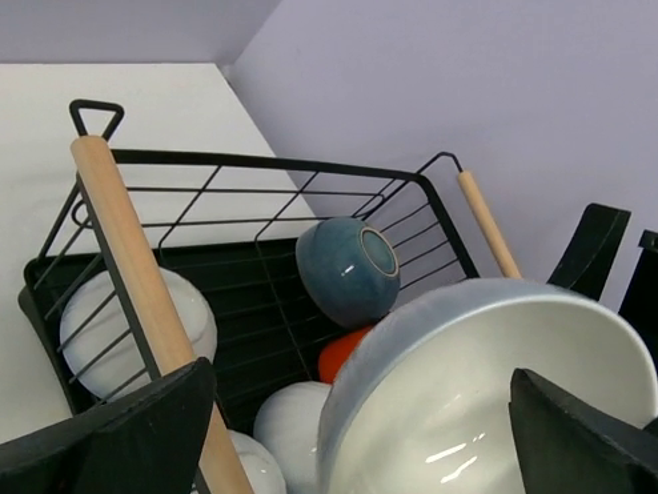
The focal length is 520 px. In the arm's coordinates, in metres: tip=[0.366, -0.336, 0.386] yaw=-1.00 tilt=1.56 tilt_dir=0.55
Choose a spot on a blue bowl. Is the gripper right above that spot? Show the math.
Blue bowl: pixel (346, 261)
Spot straight below the gripper: (361, 376)
Error right in the picture ≈ 0.167 m (as if seen from straight overhead; perspective puts the point's pixel left of the landing spot)
Error up in the picture ≈ 0.314 m
Picture right, in the arm's axes = (cos(yaw), sin(yaw)) = (cos(-1.00), sin(-1.00)) = (0.540, -0.841)
Picture up, in the arm's axes = (-sin(yaw), cos(yaw)) = (0.841, 0.540)
Move = error right * picture right + error up * picture up = 0.167 * (0.540, -0.841) + 0.314 * (0.841, 0.540) = (0.354, 0.029) m
New position = tip + move = (0.366, -0.336) + (0.354, 0.029) = (0.720, -0.307) m
Length of the move = sqrt(0.354^2 + 0.029^2) = 0.355 m
Lined up (within 0.02 m)? 0.355 >= 0.02, so no
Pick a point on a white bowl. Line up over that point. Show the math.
White bowl: pixel (104, 378)
Spot straight below the gripper: (361, 376)
Error right in the picture ≈ -0.008 m
Error up in the picture ≈ 0.114 m
Picture right, in the arm's axes = (cos(yaw), sin(yaw)) = (cos(-1.00), sin(-1.00)) = (0.540, -0.841)
Picture up, in the arm's axes = (-sin(yaw), cos(yaw)) = (0.841, 0.540)
Move = error right * picture right + error up * picture up = -0.008 * (0.540, -0.841) + 0.114 * (0.841, 0.540) = (0.092, 0.068) m
New position = tip + move = (0.366, -0.336) + (0.092, 0.068) = (0.458, -0.268) m
Length of the move = sqrt(0.092^2 + 0.068^2) = 0.114 m
Lined up before the move (within 0.02 m)? 0.114 >= 0.02, so no
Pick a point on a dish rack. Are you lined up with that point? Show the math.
Dish rack: pixel (257, 297)
Spot straight below the gripper: (361, 376)
Error right in the picture ≈ 0.119 m (as if seen from straight overhead; perspective puts the point's pixel left of the landing spot)
Error up in the picture ≈ 0.291 m
Picture right, in the arm's axes = (cos(yaw), sin(yaw)) = (cos(-1.00), sin(-1.00)) = (0.540, -0.841)
Picture up, in the arm's axes = (-sin(yaw), cos(yaw)) = (0.841, 0.540)
Move = error right * picture right + error up * picture up = 0.119 * (0.540, -0.841) + 0.291 * (0.841, 0.540) = (0.309, 0.057) m
New position = tip + move = (0.366, -0.336) + (0.309, 0.057) = (0.675, -0.279) m
Length of the move = sqrt(0.309^2 + 0.057^2) = 0.314 m
Lined up (within 0.02 m)? 0.314 >= 0.02, so no
